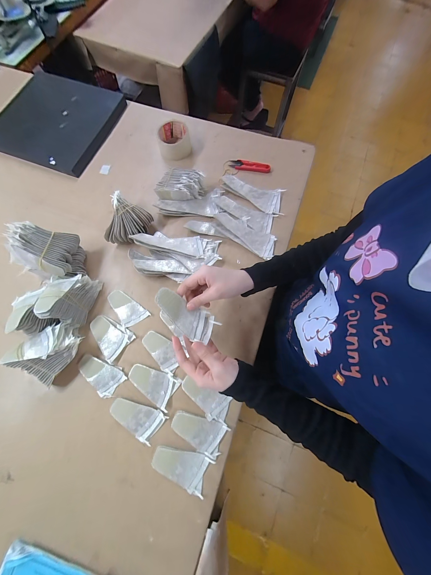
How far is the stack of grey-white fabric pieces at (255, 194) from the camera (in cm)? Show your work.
Opposite edges: (221, 182), (280, 200)
True size ~ 16.5 cm
Size in the image = sqrt((280 - 221)**2 + (200 - 182)**2) = 62 px
Focal length ~ 210 px
Distance from the camera = focal length * true size / size in the image = 210 * 16.5 / 62 = 55.9 cm
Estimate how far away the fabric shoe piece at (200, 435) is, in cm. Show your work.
Opposite edges: (172, 420), (220, 441)
True size ~ 10.0 cm
Size in the image = sqrt((220 - 172)**2 + (441 - 420)**2) = 52 px
Distance from the camera = focal length * true size / size in the image = 210 * 10.0 / 52 = 40.4 cm
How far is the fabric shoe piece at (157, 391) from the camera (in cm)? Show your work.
Opposite edges: (128, 373), (172, 395)
True size ~ 9.8 cm
Size in the image = sqrt((172 - 128)**2 + (395 - 373)**2) = 49 px
Distance from the camera = focal length * true size / size in the image = 210 * 9.8 / 49 = 42.0 cm
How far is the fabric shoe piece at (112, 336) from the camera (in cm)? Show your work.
Opposite edges: (92, 321), (123, 350)
True size ~ 9.2 cm
Size in the image = sqrt((123 - 92)**2 + (350 - 321)**2) = 42 px
Distance from the camera = focal length * true size / size in the image = 210 * 9.2 / 42 = 46.0 cm
